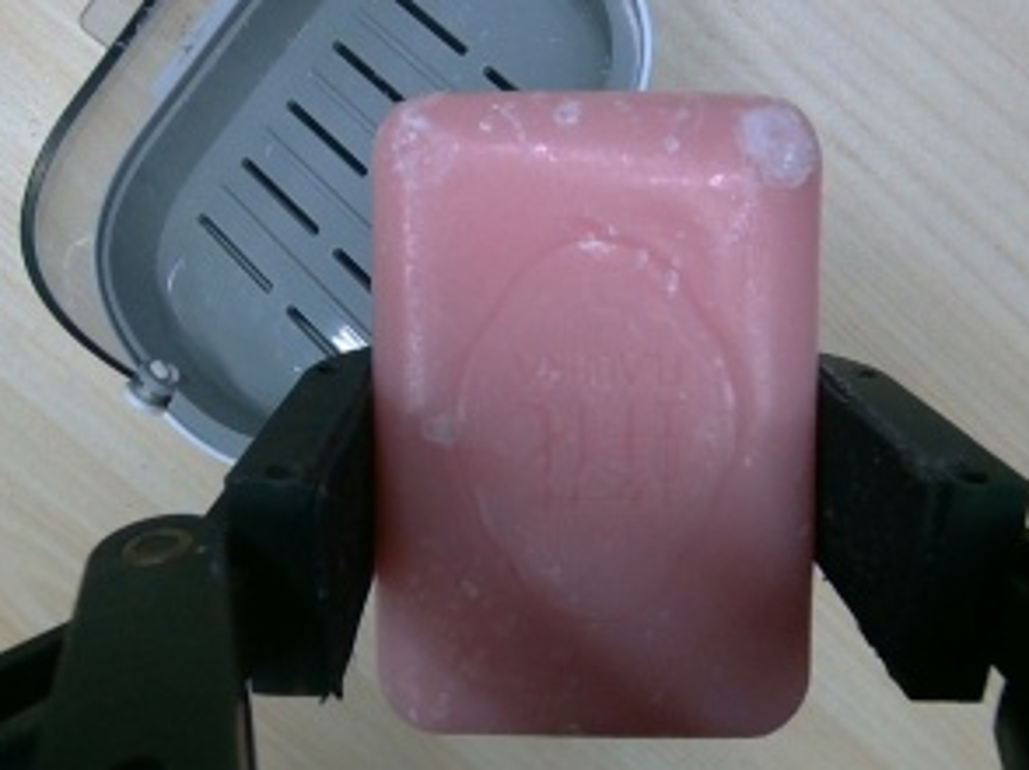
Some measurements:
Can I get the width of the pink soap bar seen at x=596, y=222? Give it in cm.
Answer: approx. 4.9 centimeters
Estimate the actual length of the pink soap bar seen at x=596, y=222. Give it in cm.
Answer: approx. 7.2 centimeters
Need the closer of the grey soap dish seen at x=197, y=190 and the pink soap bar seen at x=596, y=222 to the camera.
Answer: the pink soap bar
